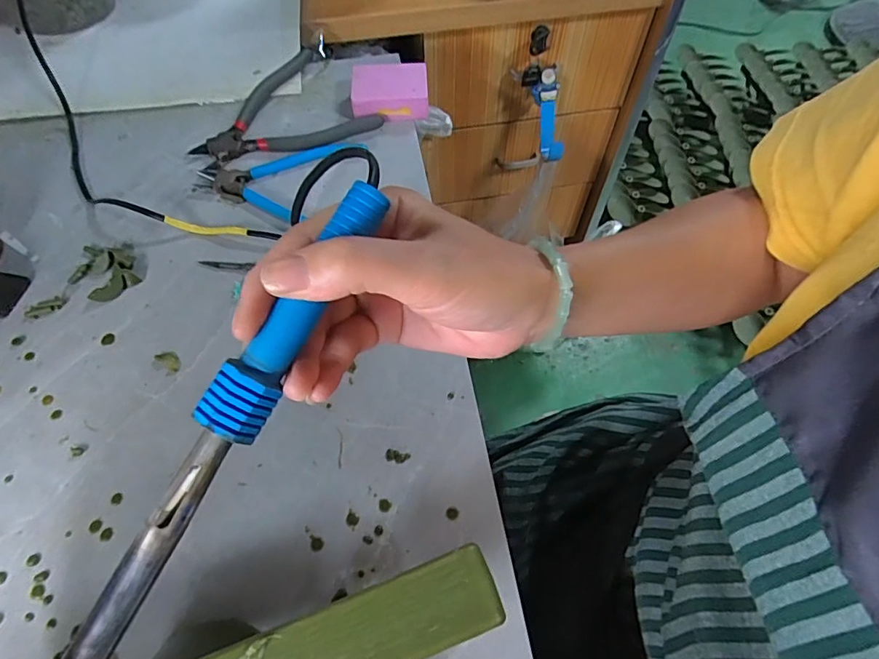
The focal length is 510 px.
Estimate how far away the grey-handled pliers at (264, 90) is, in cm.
50.3
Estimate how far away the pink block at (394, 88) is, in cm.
50.9
